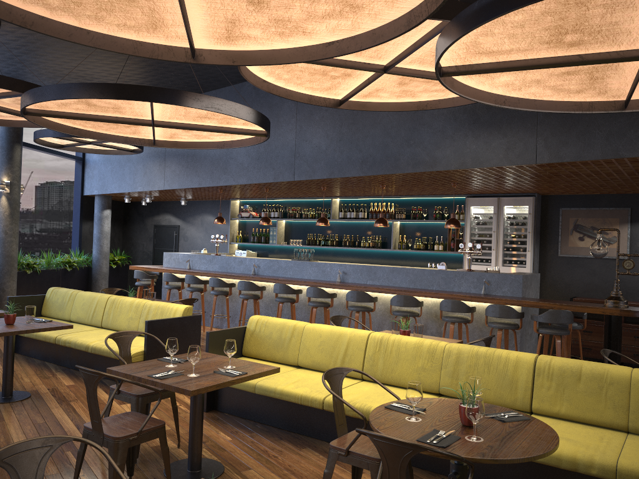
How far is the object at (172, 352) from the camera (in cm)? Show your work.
Edge pixels: (172, 337), (172, 367)
Actual span ~ 22.9 cm
Span in the image = 367 - 337 = 30 px
Focal length ~ 550 px
Distance from the camera = focal length * actual span / span in the image = 550 * 22.9 / 30 = 419.8 cm
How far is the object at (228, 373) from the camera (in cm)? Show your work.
Edge pixels: (213, 371), (247, 373)
Actual span ~ 24.6 cm
Span in the image = sqrt((247 - 213)**2 + (373 - 371)**2) = 34 px
Distance from the camera = focal length * actual span / span in the image = 550 * 24.6 / 34 = 397.9 cm
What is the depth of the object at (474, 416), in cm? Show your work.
Edge pixels: (475, 396), (475, 442)
Actual span ~ 23.2 cm
Span in the image = 442 - 396 = 46 px
Distance from the camera = focal length * actual span / span in the image = 550 * 23.2 / 46 = 277.4 cm
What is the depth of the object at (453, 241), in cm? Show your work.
Edge pixels: (453, 229), (452, 251)
Actual span ~ 41.6 cm
Span in the image = sqrt((453 - 452)**2 + (251 - 229)**2) = 22 px
Distance from the camera = focal length * actual span / span in the image = 550 * 41.6 / 22 = 1040.0 cm
